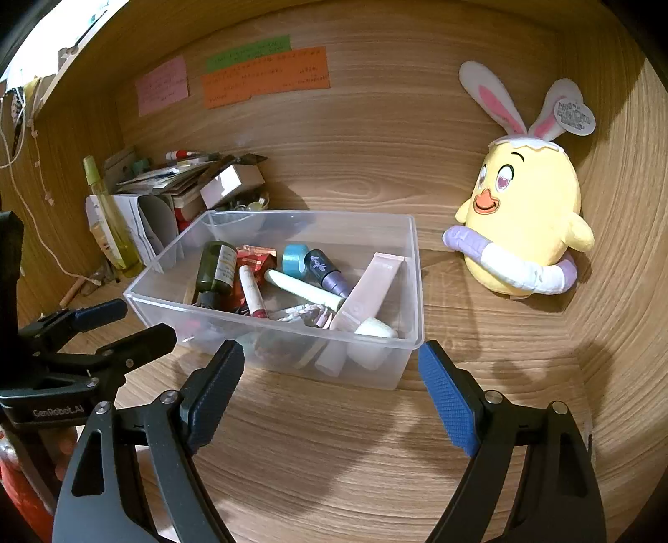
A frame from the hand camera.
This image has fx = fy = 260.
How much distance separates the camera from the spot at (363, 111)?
It's about 28.5 cm away.
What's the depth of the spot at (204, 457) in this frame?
Looks like 14.9 cm.
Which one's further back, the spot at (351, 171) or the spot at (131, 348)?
The spot at (351, 171) is further away.
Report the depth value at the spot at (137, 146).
I'd say 37.8 cm.
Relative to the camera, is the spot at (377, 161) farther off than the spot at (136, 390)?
yes
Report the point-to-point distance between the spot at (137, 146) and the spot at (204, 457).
Estimated: 56.5 cm.
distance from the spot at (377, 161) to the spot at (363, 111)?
They're about 7.3 cm apart.
